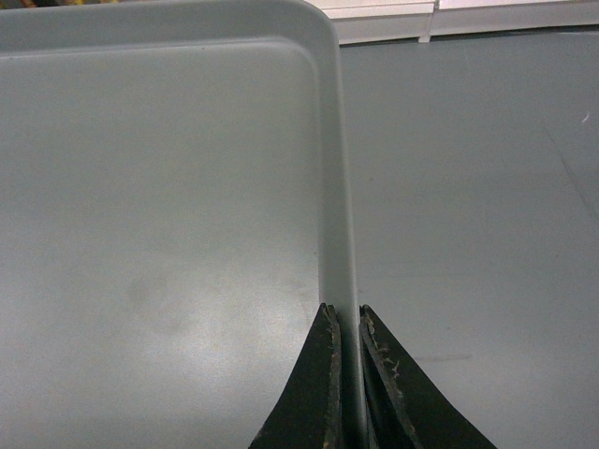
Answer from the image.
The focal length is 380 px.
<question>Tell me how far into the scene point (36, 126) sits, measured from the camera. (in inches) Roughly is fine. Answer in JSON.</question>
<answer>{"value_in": 6}</answer>
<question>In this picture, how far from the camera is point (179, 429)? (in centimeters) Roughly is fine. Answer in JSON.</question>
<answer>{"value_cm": 10}</answer>
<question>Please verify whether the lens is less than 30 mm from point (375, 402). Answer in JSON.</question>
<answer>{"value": false}</answer>
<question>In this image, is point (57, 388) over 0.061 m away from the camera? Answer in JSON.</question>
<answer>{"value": true}</answer>
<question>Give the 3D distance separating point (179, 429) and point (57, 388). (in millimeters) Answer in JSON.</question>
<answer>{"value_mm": 37}</answer>
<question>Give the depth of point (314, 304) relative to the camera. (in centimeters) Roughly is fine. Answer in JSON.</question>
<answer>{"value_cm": 11}</answer>
